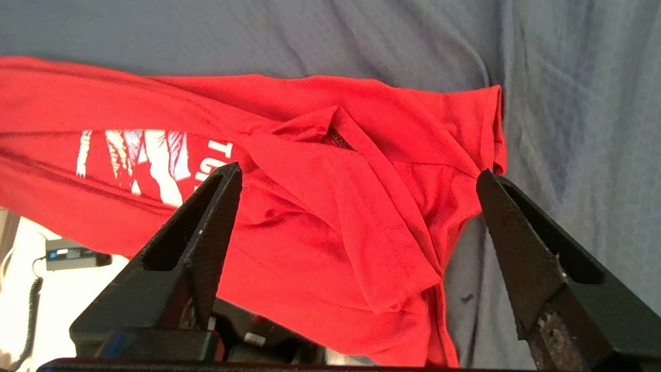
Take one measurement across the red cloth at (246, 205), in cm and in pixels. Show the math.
Actual size ≈ 20.3 cm
Edges: (240, 305), (254, 75)
Size in pixels = √((254 − 240)² + (305 − 75)²) = 230 px
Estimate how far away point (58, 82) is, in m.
0.334
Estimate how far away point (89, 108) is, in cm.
32.4
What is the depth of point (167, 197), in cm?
31.5
